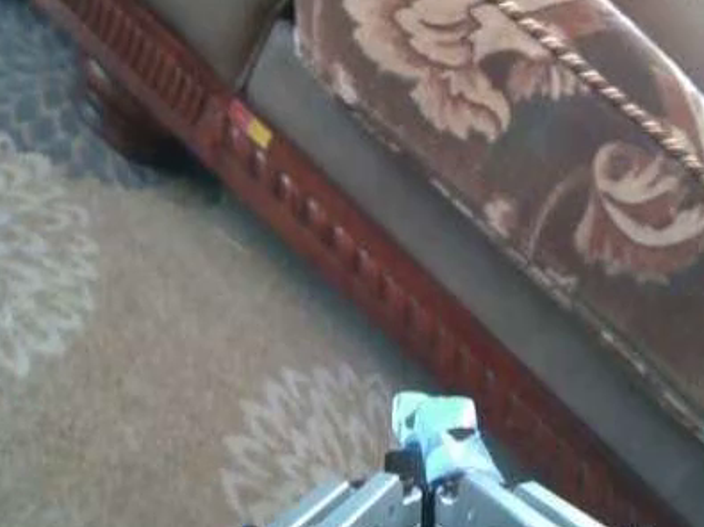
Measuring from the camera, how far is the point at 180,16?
71.0cm

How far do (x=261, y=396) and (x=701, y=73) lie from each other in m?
1.165

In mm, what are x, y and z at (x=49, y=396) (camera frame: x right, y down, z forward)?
(-266, 88, 529)

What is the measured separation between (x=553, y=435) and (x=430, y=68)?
1.275ft

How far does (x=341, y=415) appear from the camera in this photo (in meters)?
0.734

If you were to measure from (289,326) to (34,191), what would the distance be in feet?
1.048

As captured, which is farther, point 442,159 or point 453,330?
point 453,330

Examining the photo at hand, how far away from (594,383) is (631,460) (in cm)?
9.8

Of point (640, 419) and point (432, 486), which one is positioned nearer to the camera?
point (432, 486)

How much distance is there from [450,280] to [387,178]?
4.86 inches

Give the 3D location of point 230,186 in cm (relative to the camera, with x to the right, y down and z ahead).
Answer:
(-15.1, -7.3, 74.6)

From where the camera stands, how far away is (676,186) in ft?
1.841

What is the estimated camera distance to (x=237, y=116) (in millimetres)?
722

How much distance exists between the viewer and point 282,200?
0.733 m

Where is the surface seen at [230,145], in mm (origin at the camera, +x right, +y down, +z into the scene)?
(-148, -110, 731)

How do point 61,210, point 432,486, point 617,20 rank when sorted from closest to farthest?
point 432,486, point 617,20, point 61,210

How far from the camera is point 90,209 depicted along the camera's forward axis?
71.1 cm

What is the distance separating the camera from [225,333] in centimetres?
70.9

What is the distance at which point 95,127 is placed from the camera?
2.643 ft

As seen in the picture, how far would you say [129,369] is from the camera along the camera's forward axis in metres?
0.597

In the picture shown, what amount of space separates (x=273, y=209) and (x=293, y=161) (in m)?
0.054

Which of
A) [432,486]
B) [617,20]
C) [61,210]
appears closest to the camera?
[432,486]

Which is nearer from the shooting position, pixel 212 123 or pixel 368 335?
pixel 212 123
